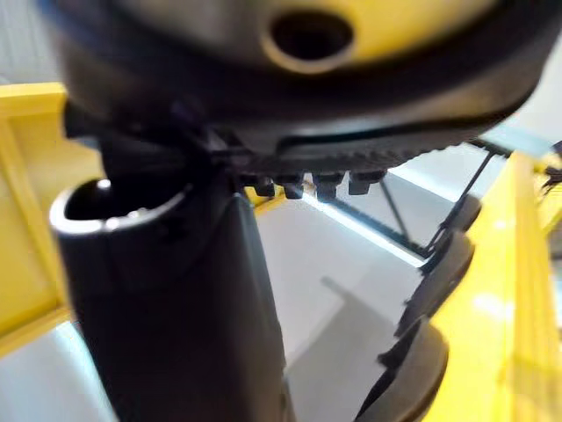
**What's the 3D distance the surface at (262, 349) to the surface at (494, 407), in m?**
approximately 0.112 meters

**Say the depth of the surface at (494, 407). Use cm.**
approximately 10.7 centimeters

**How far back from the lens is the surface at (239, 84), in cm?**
approximately 4.8 centimeters

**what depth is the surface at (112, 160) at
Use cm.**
approximately 5.3 centimeters

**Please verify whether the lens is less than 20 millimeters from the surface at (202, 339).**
no

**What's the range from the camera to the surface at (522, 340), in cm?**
approximately 12.8 centimeters

